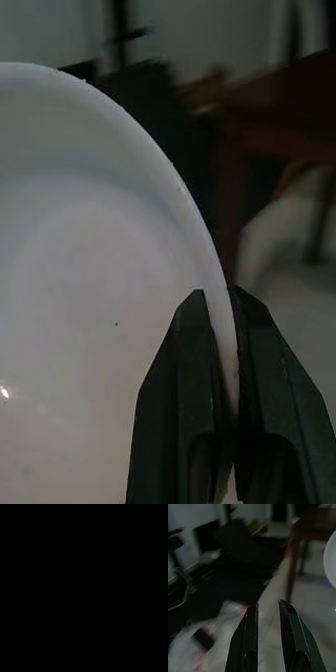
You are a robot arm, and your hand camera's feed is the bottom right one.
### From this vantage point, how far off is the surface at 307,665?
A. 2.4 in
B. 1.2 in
A. 2.4 in

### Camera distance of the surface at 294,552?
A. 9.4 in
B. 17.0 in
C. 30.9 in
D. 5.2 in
C. 30.9 in

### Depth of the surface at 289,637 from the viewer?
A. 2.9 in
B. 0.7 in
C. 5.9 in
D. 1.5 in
A. 2.9 in

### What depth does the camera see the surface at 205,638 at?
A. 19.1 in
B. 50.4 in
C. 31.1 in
C. 31.1 in

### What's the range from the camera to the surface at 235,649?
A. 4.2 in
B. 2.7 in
B. 2.7 in

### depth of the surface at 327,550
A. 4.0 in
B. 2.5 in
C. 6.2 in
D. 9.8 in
D. 9.8 in

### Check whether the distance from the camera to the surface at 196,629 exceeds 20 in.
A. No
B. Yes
B. Yes

